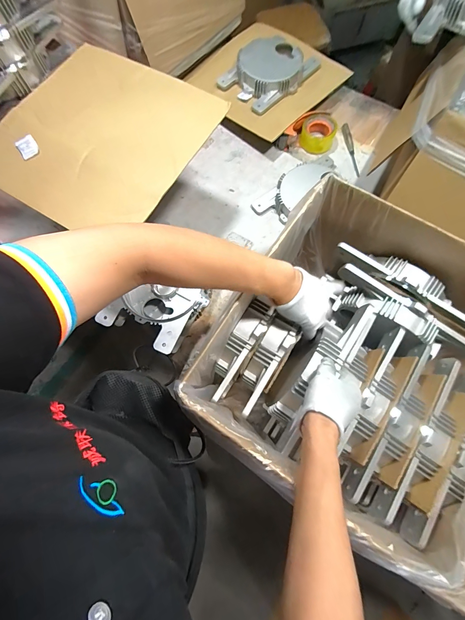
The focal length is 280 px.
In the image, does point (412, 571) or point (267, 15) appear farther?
point (267, 15)

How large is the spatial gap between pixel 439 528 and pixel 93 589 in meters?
0.46

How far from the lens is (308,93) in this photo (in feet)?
2.66

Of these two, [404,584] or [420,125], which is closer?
[420,125]

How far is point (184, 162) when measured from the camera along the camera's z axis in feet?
1.69

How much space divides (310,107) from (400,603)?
5.683 feet

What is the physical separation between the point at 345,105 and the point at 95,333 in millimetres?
1225

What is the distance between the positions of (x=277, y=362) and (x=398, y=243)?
0.952 feet

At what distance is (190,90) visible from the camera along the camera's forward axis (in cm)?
55.3

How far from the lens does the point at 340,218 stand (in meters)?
0.49

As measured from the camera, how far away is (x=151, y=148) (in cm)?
52.2

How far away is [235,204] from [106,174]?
0.35 meters

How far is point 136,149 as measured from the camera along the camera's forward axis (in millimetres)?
522

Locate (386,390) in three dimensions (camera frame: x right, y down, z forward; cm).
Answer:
(24.0, 12.6, 43.7)

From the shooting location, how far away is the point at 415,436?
419mm

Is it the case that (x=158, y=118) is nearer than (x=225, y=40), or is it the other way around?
(x=158, y=118)

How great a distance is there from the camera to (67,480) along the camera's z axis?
0.18 meters

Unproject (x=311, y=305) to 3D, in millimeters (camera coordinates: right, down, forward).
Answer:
(117, -7, 411)

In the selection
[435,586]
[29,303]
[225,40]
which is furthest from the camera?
[225,40]

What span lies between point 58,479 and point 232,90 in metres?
1.01

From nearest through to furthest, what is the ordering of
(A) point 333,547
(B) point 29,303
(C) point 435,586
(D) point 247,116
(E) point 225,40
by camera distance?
(B) point 29,303 < (A) point 333,547 < (C) point 435,586 < (D) point 247,116 < (E) point 225,40

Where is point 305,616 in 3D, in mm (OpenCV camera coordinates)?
(61, 258, 236)

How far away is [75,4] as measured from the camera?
0.71m
